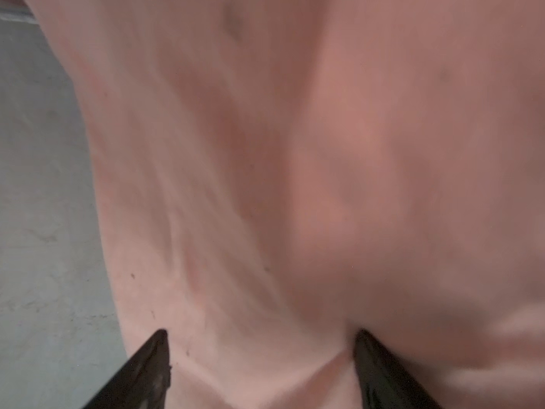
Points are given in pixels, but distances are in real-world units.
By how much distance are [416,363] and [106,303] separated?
0.226m

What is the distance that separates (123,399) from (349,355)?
0.077 m

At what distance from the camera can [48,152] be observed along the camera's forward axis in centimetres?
15.1

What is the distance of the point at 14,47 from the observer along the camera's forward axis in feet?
0.408

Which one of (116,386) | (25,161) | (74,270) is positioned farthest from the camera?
(74,270)

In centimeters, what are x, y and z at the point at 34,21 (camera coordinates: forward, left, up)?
(12.4, 12.1, 8.7)

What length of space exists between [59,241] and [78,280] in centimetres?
3.5

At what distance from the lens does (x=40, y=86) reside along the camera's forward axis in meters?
0.138

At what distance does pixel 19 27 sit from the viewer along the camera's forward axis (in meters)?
0.122

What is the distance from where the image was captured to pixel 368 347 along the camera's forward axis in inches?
3.53

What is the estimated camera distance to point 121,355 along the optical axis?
244 mm

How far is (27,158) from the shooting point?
0.471 feet

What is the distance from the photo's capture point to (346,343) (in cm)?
10.0

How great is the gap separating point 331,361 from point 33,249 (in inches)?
7.29

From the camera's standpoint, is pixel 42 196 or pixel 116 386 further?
pixel 42 196

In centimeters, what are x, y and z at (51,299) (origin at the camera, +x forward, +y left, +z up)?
(17.7, 15.4, -6.2)

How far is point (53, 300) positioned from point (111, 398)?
0.165m

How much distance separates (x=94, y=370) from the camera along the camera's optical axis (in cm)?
22.4

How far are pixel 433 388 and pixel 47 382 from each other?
0.834 ft

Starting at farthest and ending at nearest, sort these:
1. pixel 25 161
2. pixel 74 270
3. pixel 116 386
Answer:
pixel 74 270, pixel 25 161, pixel 116 386

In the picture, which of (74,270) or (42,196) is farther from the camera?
(74,270)

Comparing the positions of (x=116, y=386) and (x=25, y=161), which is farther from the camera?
(x=25, y=161)

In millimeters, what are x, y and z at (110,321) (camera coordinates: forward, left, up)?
(222, 140, -94)
